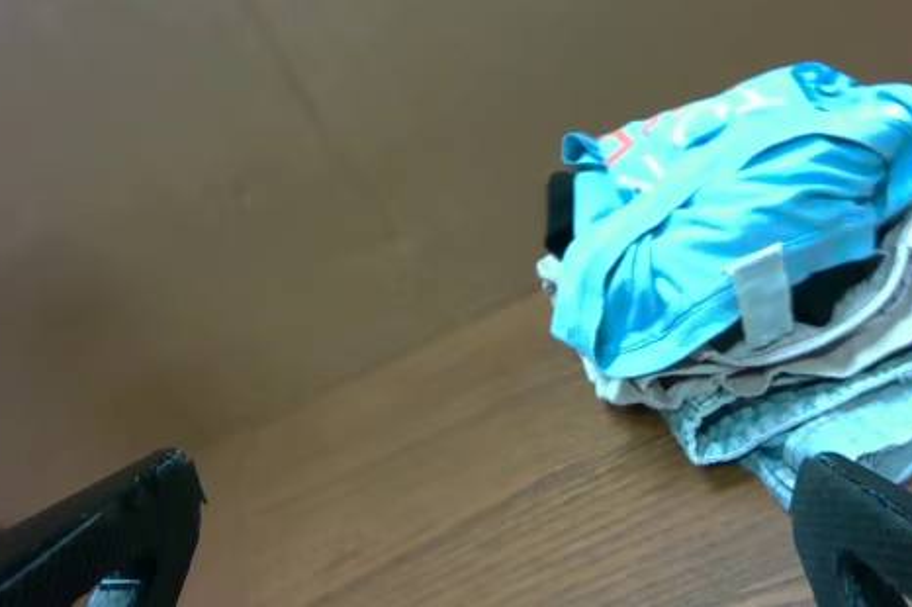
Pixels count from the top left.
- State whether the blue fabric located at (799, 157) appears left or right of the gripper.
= right
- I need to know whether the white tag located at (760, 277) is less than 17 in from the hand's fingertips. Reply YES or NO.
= YES
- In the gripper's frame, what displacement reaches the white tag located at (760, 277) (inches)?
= 4.9 right; 2.5 down; 7.7 forward
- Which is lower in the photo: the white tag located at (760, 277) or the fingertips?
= the fingertips
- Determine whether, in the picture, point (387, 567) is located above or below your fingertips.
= below
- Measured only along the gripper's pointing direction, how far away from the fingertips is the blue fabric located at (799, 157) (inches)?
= 8.8
